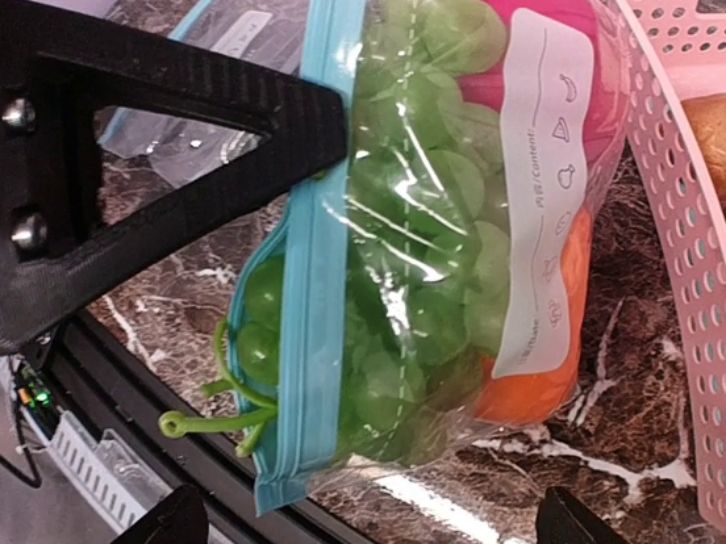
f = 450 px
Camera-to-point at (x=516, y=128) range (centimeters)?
about 8.8 centimeters

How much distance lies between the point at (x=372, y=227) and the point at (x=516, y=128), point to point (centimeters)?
about 3.7 centimeters

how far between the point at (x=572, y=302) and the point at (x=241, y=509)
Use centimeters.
about 23.2 centimeters

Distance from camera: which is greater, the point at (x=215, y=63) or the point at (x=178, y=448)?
the point at (x=178, y=448)

